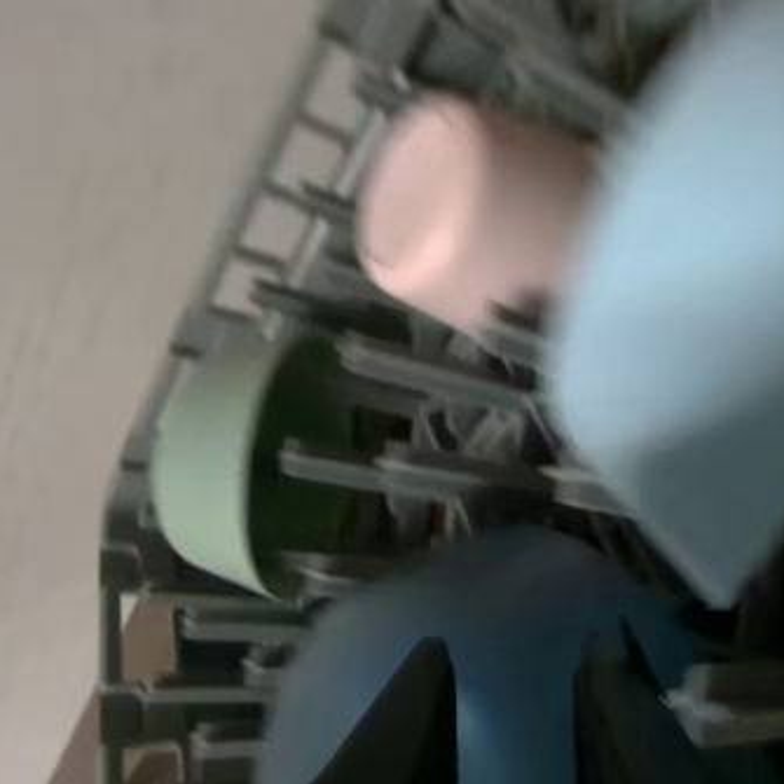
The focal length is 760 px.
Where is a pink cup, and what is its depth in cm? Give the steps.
Position in the image: (476, 188)
Endpoints: (433, 318), (505, 114)
Apparent size = √((505 - 433)² + (318 - 114)²) = 216 px
Actual size ≈ 5.8 cm
Depth = focal length · actual size / apparent size = 760 · 5.8 / 216 = 20.4 cm
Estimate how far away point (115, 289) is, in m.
0.525
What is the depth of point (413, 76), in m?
0.364
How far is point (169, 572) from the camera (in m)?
0.458
